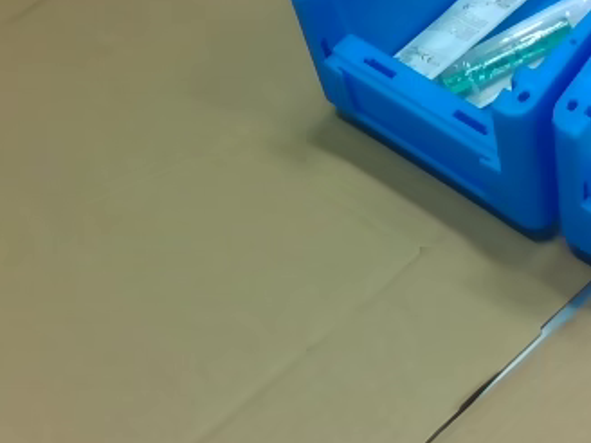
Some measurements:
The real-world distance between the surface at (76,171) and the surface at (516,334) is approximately 0.256 meters.
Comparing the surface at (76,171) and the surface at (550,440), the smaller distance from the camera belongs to the surface at (550,440).
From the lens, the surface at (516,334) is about 0.511 meters away.
